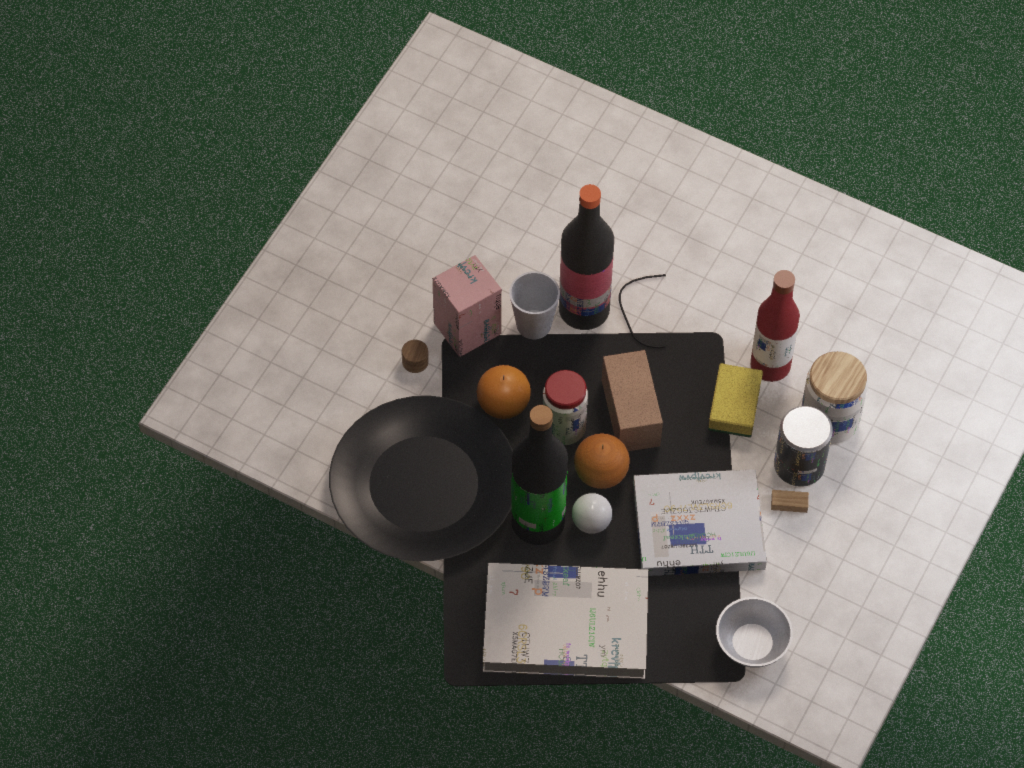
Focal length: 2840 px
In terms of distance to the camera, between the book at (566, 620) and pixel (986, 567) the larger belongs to pixel (986, 567).
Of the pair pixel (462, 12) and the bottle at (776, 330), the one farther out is pixel (462, 12).
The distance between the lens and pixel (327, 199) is 14 ft.
